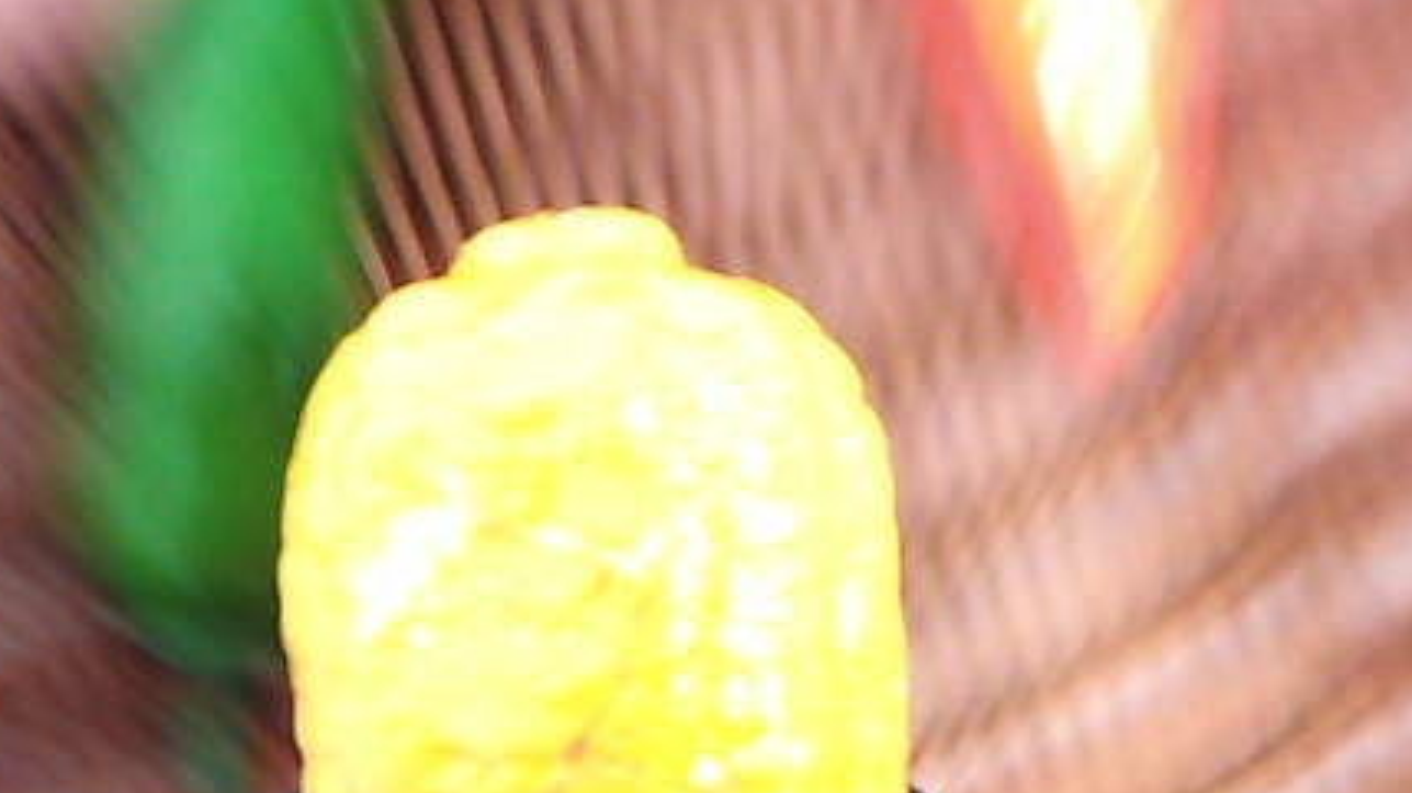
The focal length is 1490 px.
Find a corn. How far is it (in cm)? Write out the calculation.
Pixel: (603, 728)
Endpoints: (297, 730), (910, 730)
Apparent size = 910 − 297 = 613 px
Actual size ≈ 4.1 cm
Depth = focal length × actual size ÷ apparent size = 1490 × 4.1 ÷ 613 = 10.0 cm
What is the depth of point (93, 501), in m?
0.17
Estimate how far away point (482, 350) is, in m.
0.09
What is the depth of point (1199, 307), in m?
0.18
